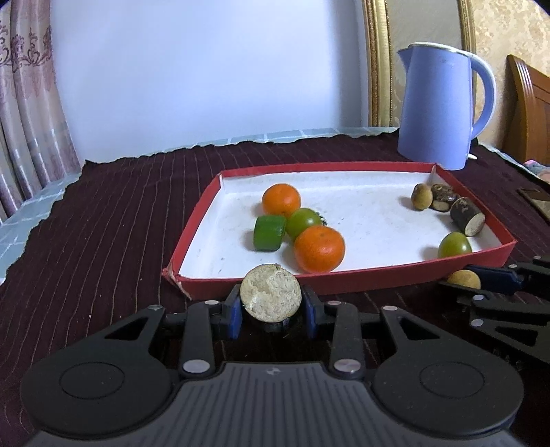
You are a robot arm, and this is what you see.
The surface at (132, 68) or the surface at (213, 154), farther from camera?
The surface at (132, 68), by depth.
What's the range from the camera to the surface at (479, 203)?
Roughly 23.1 centimetres from the viewpoint.
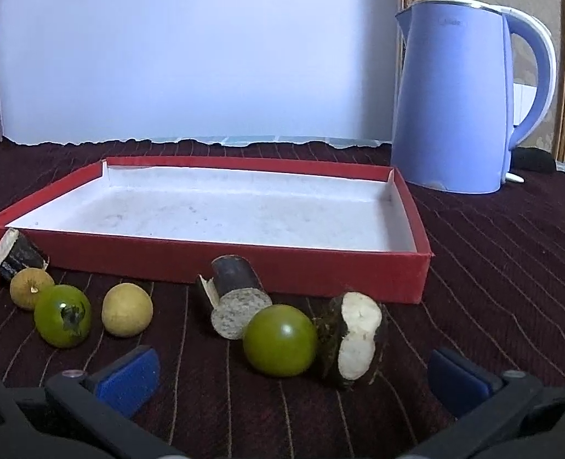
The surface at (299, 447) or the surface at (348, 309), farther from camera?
The surface at (348, 309), by depth.
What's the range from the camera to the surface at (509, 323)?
Roughly 20.9 centimetres from the viewpoint.
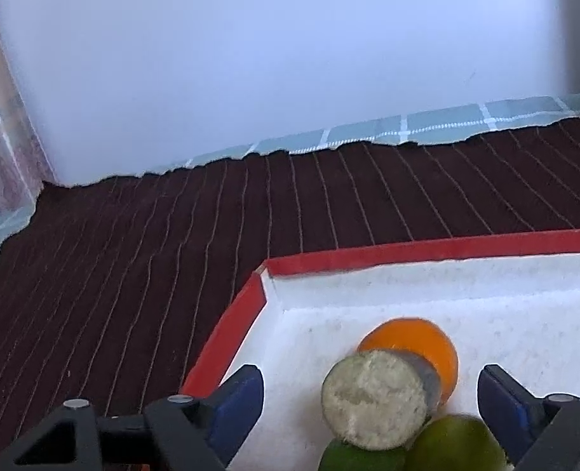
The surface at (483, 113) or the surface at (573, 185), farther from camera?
The surface at (483, 113), by depth.
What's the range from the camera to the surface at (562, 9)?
Roughly 58.9 centimetres from the viewpoint.
